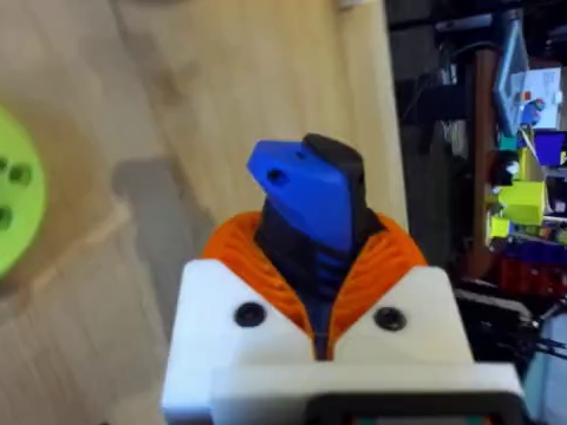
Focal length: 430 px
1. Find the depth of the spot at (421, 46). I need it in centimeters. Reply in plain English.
From the lens, the spot at (421, 46) is about 216.3 centimeters away.
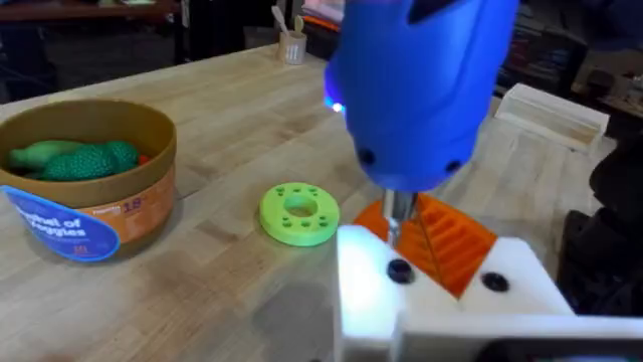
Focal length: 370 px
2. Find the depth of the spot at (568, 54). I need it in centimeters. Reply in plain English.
From the lens, the spot at (568, 54) is about 154.8 centimeters away.
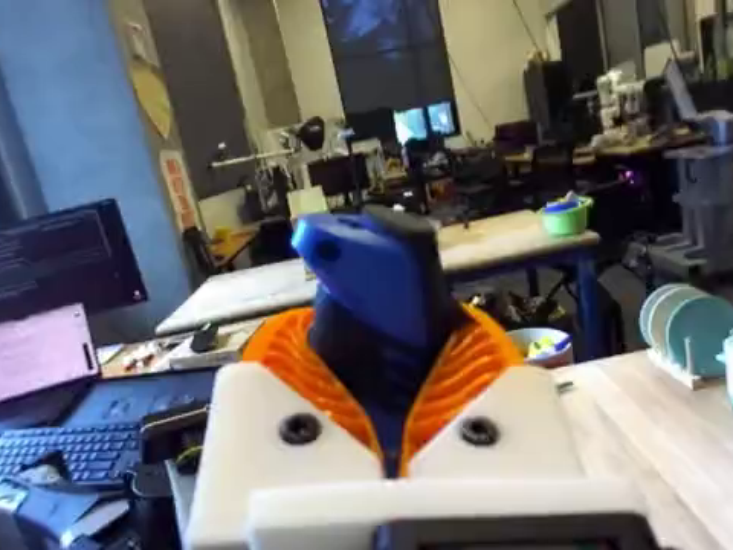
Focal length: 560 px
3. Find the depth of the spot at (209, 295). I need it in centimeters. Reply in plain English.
From the lens, the spot at (209, 295) is about 193.0 centimeters away.
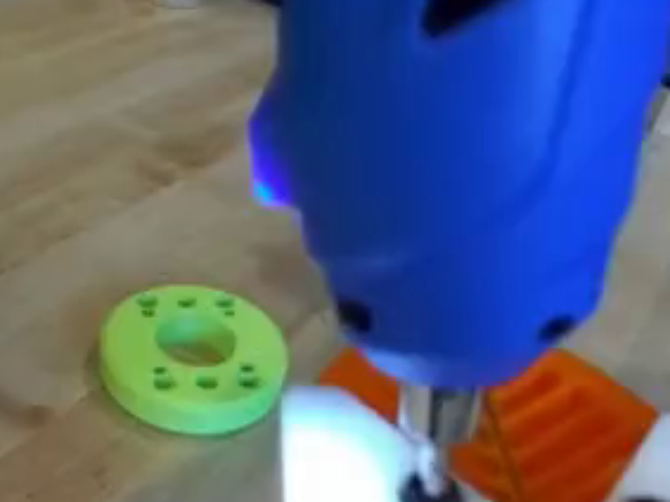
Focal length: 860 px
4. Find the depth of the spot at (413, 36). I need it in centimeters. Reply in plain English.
From the lens, the spot at (413, 36) is about 11.8 centimeters away.
